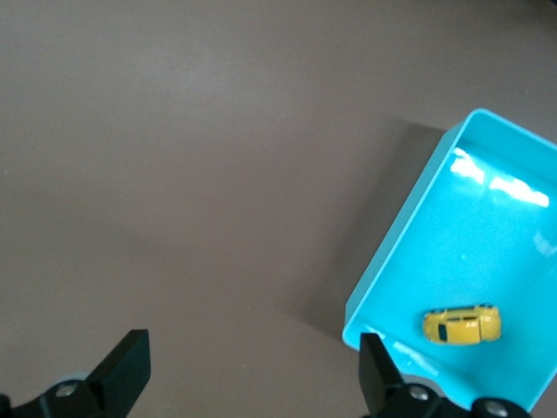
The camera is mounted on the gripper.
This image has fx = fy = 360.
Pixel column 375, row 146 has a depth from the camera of 51.3 centimeters.
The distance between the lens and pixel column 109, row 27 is 54.1 centimeters.
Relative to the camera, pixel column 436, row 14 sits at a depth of 49.0 centimeters.
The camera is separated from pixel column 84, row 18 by 54.4 centimeters.
